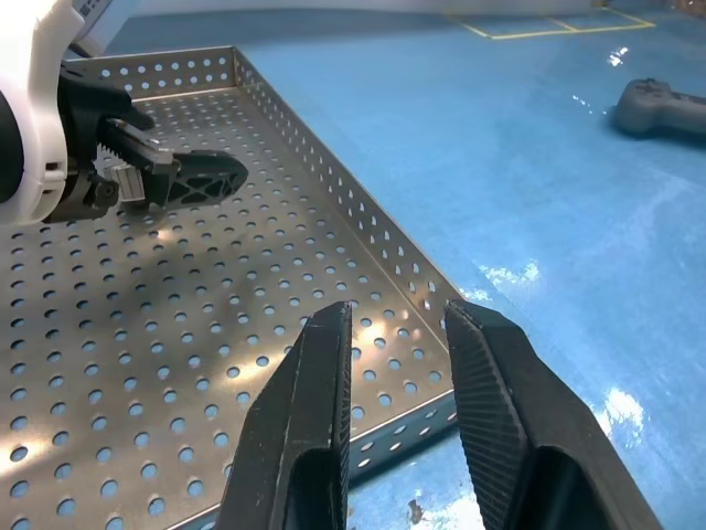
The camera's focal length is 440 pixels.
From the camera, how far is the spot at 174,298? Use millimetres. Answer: Depth: 245 millimetres.
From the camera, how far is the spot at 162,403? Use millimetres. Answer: Depth: 197 millimetres.
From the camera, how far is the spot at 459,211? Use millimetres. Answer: Depth: 348 millimetres.
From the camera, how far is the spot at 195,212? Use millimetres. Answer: Depth: 299 millimetres.
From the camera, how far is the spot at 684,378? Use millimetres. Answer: Depth: 240 millimetres.
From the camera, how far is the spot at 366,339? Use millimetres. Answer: Depth: 234 millimetres.
